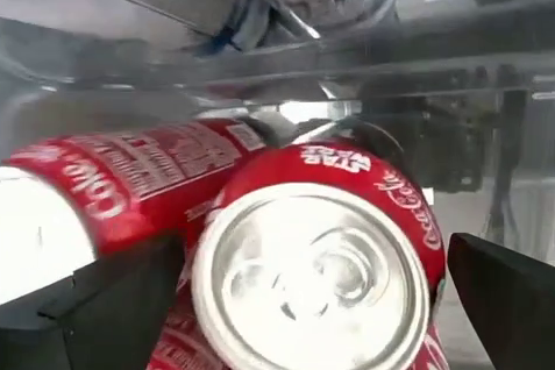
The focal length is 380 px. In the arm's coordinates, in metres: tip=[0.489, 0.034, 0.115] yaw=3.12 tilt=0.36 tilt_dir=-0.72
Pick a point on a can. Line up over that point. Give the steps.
Can: at (320, 264)
Going straight down, the gripper lands at: (318, 251)
Error right in the image ≈ 0.005 m
Error up in the image ≈ 0.003 m
Image right, in the arm's axes = (cos(yaw), sin(yaw)) = (cos(3.12), sin(3.12)) = (-1.000, 0.022)
Image up, in the arm's axes = (-sin(yaw), cos(yaw)) = (-0.022, -1.000)
Move = error right · image right + error up · image up = 0.005 · (-1.000, 0.022) + 0.003 · (-0.022, -1.000) = (-0.005, -0.003) m
Goal = tip + move = (0.489, 0.034) + (-0.005, -0.003) = (0.484, 0.031) m
Distance to move = √((-0.005)² + (-0.003)²) = 0.006 m
Lined up to begin with (within 0.02 m)? 0.006 < 0.02, so yes
